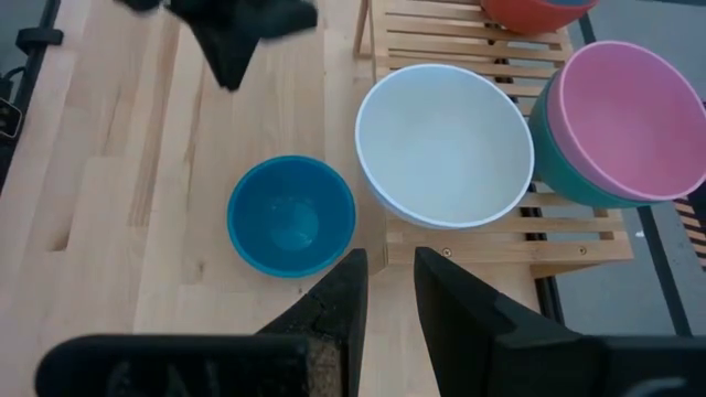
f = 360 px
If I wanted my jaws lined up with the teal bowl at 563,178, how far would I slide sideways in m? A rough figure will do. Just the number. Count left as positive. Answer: -0.17
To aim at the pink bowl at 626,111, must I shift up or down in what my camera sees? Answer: up
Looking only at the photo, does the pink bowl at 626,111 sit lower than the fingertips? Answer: no
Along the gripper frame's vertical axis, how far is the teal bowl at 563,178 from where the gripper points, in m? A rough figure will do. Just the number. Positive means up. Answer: -0.04
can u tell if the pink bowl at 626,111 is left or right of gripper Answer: right
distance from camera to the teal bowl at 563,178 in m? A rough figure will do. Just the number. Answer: 0.31
